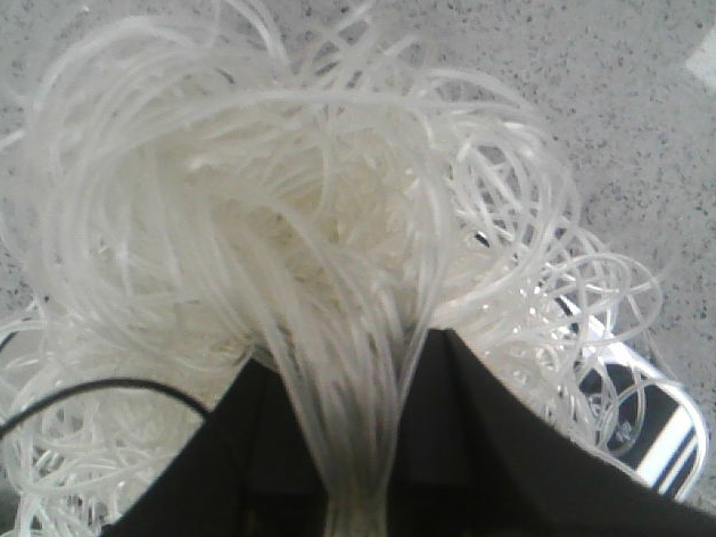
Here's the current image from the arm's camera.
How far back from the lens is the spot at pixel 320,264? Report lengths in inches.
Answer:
4.3 in
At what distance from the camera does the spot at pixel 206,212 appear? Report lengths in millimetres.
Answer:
115 mm
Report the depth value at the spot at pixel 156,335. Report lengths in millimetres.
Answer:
124 mm
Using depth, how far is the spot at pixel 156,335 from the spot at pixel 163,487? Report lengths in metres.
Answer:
0.059 m
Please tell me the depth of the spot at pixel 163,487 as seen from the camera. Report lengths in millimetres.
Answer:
70 mm
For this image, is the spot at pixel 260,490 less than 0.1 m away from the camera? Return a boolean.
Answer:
True
